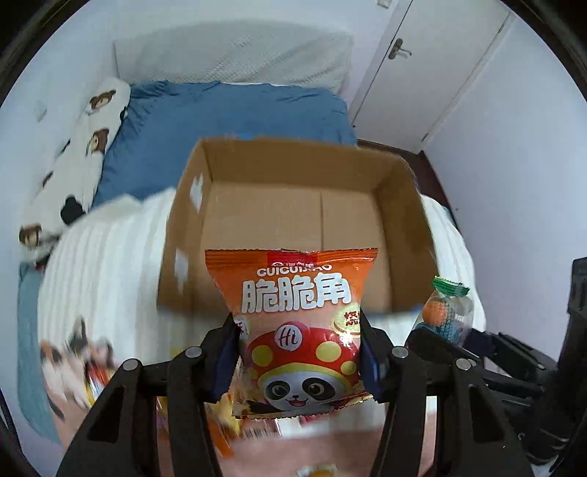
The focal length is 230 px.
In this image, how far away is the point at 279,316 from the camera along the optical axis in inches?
3.52

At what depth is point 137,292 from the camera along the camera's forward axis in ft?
0.886

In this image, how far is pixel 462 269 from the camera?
397 mm

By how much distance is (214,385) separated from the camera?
63 mm

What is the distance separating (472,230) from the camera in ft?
4.523

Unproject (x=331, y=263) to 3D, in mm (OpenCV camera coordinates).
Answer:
(15, 5, 99)

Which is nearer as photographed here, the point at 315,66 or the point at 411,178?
the point at 411,178

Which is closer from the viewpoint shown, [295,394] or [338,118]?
[295,394]

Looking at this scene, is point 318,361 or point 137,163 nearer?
point 318,361

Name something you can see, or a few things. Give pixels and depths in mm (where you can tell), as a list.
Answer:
- empty cardboard box (293, 161)
- panda crisps (297, 326): 87 mm

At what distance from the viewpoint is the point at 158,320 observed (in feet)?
0.878

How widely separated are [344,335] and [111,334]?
34.5 cm

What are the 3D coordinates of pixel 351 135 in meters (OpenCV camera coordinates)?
(0.275, -0.600, 1.030)

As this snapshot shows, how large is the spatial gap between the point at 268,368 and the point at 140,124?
1.268 m

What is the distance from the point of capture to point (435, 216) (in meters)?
0.438

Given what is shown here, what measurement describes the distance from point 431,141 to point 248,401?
89.42 inches

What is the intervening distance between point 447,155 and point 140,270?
2132 mm

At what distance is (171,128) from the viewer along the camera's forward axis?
83.0 centimetres
